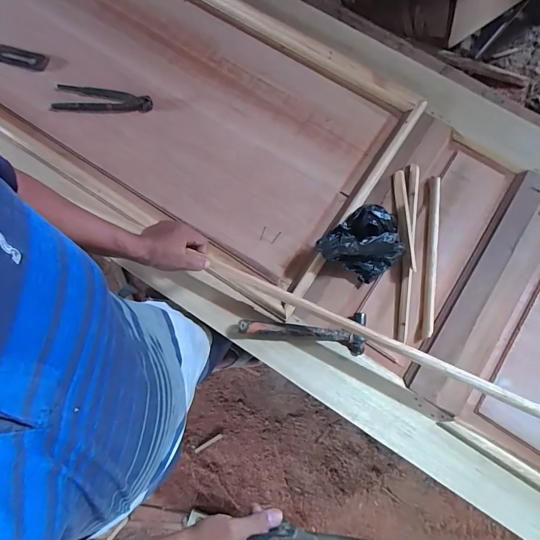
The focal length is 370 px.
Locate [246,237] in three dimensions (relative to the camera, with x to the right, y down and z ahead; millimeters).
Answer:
(-49, -69, 775)

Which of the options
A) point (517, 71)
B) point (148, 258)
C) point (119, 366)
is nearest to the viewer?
point (119, 366)

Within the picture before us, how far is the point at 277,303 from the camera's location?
0.728m

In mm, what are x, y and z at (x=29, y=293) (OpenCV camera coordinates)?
(-170, 17, 261)

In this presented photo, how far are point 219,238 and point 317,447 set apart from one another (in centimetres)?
106.3

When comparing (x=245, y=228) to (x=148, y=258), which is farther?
(x=245, y=228)

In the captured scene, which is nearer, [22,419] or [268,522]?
[22,419]

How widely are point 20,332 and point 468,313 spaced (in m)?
0.744

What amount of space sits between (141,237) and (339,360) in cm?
43.2

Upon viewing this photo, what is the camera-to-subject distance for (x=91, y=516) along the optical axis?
356mm

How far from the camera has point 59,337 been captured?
27.9cm

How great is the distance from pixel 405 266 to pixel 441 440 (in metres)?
0.329

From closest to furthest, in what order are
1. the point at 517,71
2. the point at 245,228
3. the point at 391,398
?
the point at 391,398
the point at 245,228
the point at 517,71

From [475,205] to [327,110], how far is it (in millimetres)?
388

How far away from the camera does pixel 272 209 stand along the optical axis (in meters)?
0.793

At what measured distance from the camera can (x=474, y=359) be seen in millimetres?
715

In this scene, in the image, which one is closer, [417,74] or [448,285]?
[448,285]

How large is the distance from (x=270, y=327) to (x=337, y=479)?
1.041m

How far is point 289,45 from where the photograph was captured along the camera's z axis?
2.920 ft

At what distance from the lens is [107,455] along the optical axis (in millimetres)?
330

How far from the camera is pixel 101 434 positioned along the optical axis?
32.0 centimetres

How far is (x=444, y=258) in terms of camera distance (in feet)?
2.519

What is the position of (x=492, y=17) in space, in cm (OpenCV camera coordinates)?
(100.1, -114.0, 166.3)
